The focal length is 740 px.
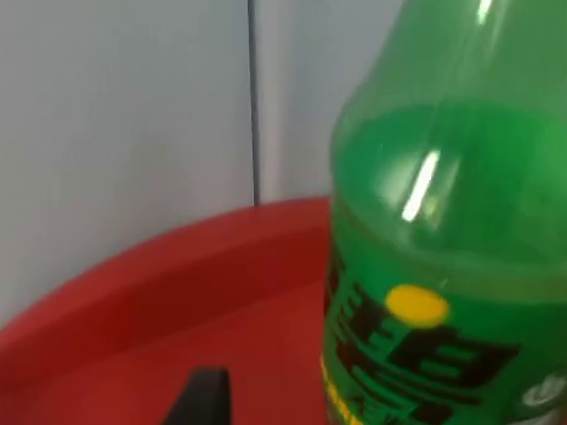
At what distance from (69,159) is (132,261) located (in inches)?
2.20

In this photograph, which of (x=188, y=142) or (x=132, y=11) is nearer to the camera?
(x=132, y=11)

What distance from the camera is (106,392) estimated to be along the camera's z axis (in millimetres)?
300

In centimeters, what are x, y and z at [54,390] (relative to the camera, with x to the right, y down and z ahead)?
(-9.3, 7.2, 29.9)

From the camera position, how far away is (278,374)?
30.8 centimetres

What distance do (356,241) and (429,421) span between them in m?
0.044

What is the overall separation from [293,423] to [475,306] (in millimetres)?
174

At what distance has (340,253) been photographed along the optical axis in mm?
150

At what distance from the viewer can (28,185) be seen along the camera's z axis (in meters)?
0.289

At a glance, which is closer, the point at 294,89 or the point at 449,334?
the point at 449,334

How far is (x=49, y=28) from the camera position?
0.829 feet

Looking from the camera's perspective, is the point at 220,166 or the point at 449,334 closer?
the point at 449,334

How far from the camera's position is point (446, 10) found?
307mm

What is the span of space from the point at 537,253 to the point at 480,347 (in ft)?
0.066

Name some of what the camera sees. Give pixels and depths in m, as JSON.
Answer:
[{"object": "bottle", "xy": [465, 309], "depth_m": 0.133}]

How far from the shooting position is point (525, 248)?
0.133m

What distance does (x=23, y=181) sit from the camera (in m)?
0.286

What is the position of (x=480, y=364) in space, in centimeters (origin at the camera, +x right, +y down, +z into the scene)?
(3.6, 2.8, 14.0)
